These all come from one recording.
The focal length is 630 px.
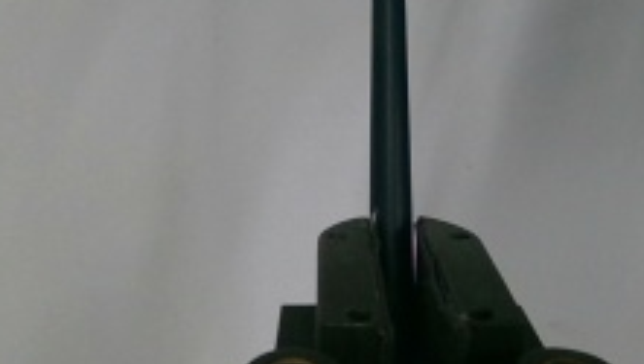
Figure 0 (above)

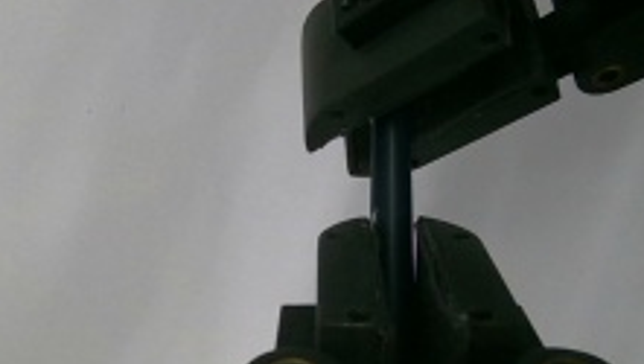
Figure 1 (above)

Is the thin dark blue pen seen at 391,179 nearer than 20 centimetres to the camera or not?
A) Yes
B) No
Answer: A
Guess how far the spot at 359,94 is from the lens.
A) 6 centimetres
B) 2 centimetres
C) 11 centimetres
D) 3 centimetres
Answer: C
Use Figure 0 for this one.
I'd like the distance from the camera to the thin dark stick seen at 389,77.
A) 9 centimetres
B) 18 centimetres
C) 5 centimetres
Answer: A
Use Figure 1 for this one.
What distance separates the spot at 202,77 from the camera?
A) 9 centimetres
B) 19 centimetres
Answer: B
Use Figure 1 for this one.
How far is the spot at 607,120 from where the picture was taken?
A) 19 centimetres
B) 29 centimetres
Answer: A
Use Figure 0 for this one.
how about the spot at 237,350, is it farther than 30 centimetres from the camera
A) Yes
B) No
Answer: B
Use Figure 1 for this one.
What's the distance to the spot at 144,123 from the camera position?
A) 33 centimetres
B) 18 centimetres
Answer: B
